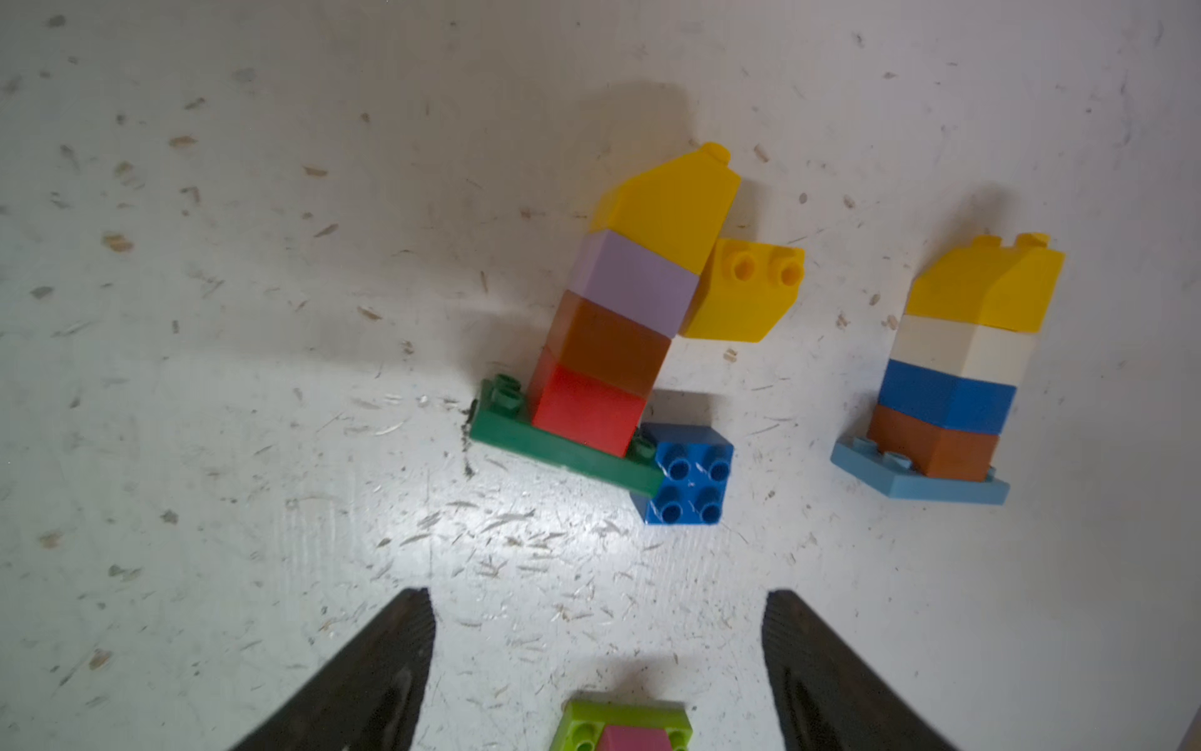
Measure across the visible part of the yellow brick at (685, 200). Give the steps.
Real size ≈ 3.0 cm
Edges: (631, 179), (725, 216)
Size in pixels = √((725 - 631)² + (216 - 179)²) = 101 px
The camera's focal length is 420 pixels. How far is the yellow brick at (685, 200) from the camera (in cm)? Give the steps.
Distance from the camera = focal length · real size / size in pixels = 420 · 3.0 / 101 = 12.5 cm
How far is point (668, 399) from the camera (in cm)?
16.6
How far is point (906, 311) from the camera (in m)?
0.181
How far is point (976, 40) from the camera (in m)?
0.160
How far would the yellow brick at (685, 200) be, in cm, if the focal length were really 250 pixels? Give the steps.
Distance from the camera = focal length · real size / size in pixels = 250 · 3.0 / 101 = 7.4 cm
